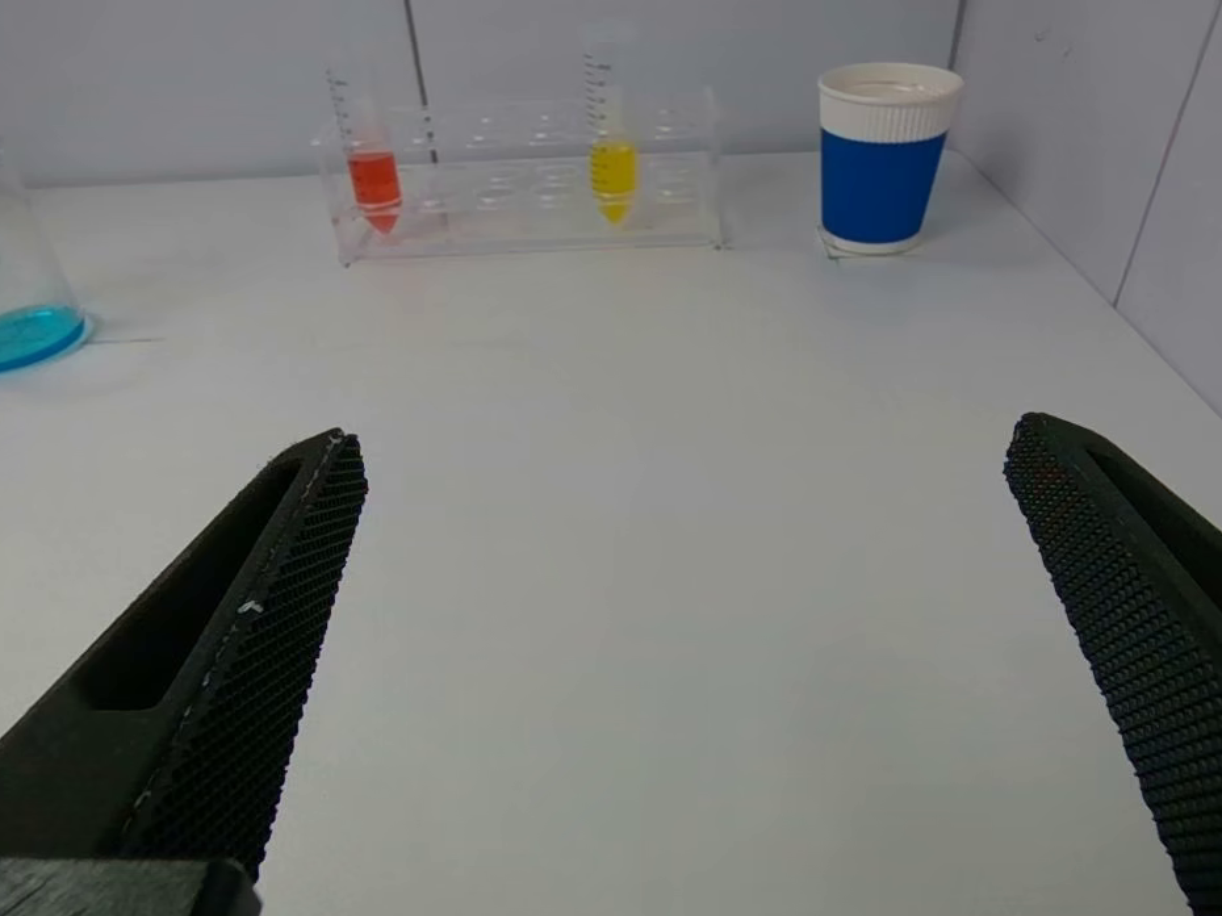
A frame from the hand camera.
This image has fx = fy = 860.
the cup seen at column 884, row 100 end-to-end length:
10.8 cm
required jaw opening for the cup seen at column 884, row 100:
6.3 cm
